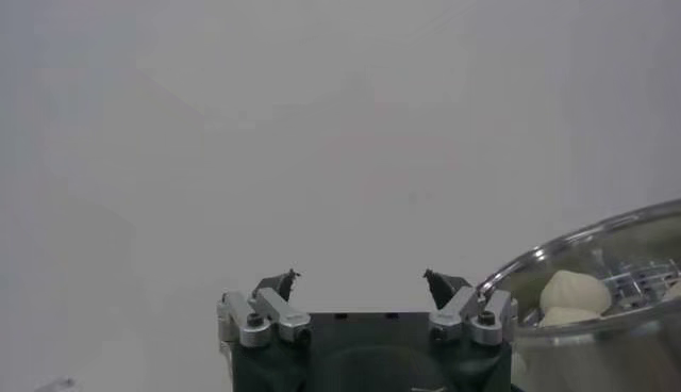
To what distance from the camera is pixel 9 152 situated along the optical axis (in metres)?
0.640

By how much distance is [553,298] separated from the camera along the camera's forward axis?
1.384 ft

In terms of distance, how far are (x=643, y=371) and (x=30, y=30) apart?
1.011 meters

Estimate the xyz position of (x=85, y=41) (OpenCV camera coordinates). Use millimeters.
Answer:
(-490, -298, 662)

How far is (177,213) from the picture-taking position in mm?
647

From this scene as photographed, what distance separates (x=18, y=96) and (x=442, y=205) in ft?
2.686

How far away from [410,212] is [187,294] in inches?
17.25

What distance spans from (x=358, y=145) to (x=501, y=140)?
0.906ft

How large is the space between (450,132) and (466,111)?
5.3 centimetres

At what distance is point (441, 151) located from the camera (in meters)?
0.668

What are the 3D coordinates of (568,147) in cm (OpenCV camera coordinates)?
(43.5, -9.5, 66.6)

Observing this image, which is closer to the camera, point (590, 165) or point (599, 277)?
point (599, 277)

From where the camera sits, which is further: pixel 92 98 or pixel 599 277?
pixel 92 98

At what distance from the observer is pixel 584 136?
667 mm

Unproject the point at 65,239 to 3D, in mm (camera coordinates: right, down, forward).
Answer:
(-505, 76, 632)

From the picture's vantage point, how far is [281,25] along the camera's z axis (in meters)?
0.682

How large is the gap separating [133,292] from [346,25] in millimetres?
645

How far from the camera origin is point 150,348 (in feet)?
2.066

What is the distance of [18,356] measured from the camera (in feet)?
2.006

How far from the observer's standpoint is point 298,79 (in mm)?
676
